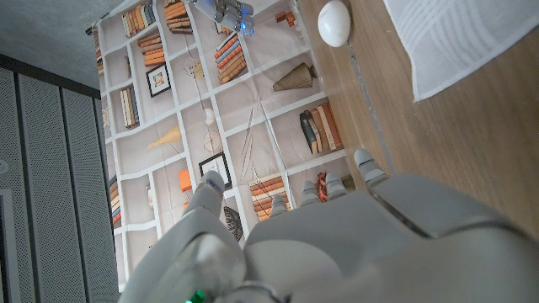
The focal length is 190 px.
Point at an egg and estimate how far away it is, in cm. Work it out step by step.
Position in the image: (333, 17)
Edge pixels: (317, 23), (349, 23)
Size in pixels = 349 − 317 = 32 px
Real size ≈ 4.4 cm
Distance = focal length × real size / size in pixels = 190 × 4.4 / 32 = 26.1 cm
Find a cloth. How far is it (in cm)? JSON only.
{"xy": [456, 33], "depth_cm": 12.1}
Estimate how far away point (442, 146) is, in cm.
16.5
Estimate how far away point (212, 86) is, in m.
0.657
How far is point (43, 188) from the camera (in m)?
1.040
